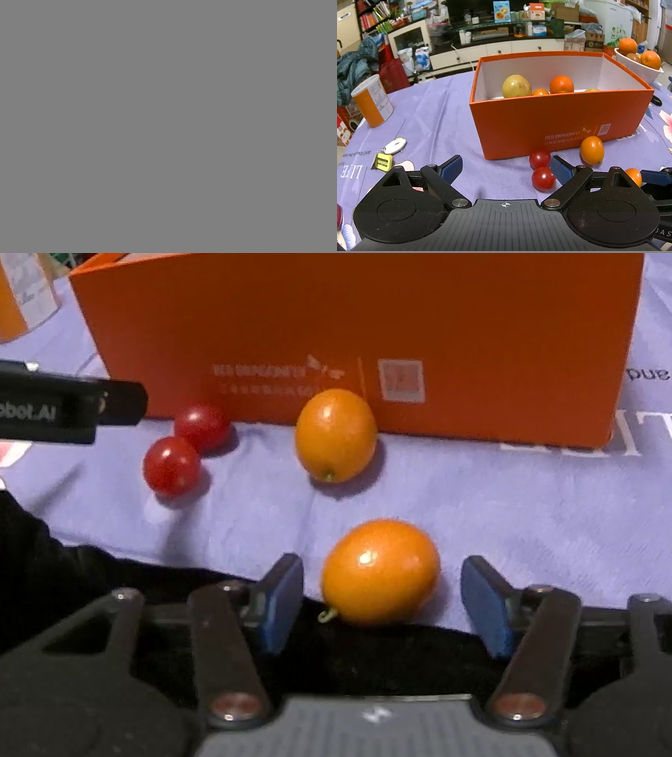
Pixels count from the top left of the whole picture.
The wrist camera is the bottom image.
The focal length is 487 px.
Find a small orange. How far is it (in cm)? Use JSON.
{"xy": [335, 434], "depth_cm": 20.5}
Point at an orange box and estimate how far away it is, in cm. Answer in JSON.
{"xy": [366, 326], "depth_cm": 20.3}
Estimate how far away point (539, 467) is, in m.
0.218
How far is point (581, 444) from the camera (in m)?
0.221
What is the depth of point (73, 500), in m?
0.232
